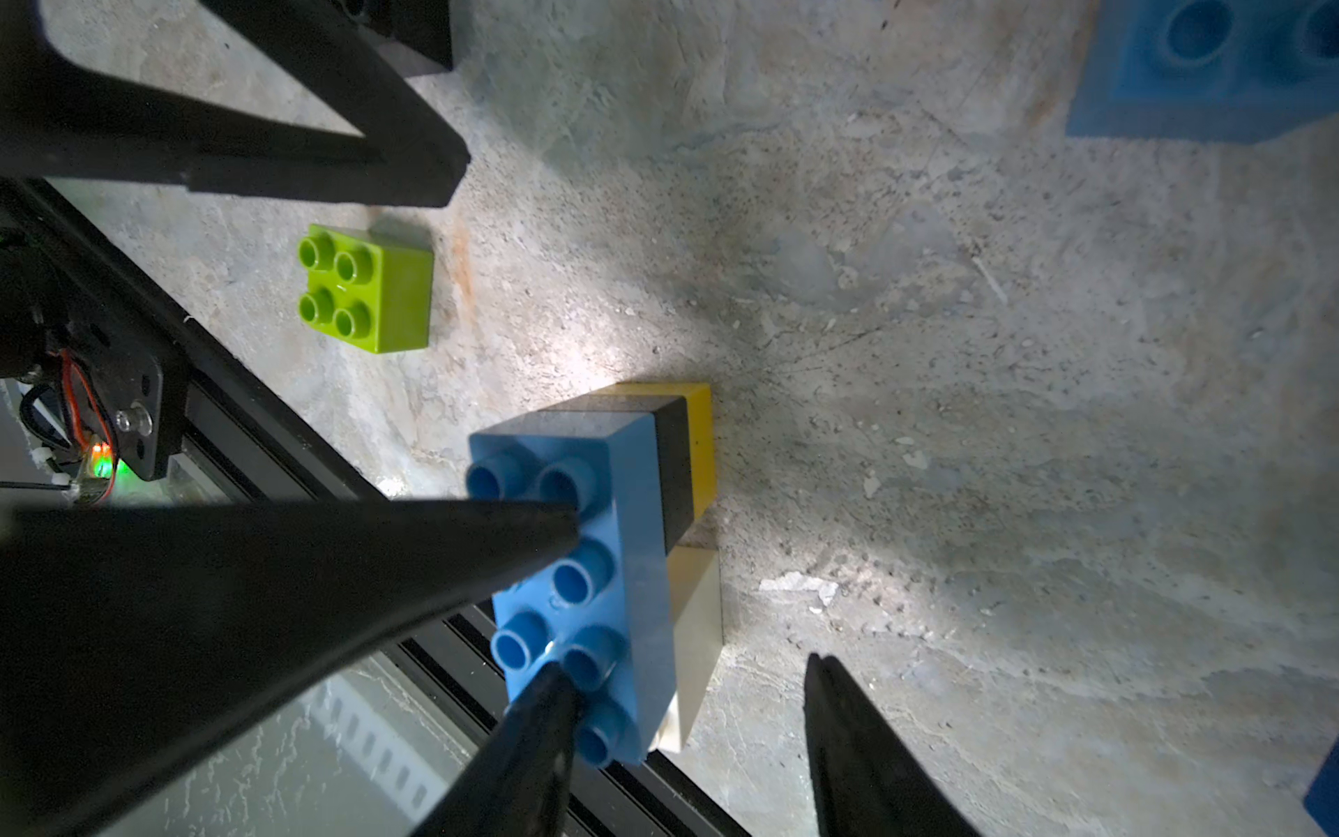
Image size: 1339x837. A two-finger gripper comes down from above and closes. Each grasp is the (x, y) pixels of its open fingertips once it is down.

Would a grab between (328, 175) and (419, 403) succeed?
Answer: Yes

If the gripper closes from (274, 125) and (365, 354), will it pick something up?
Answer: No

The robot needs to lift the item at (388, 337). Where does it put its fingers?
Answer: [[374, 176], [383, 388]]

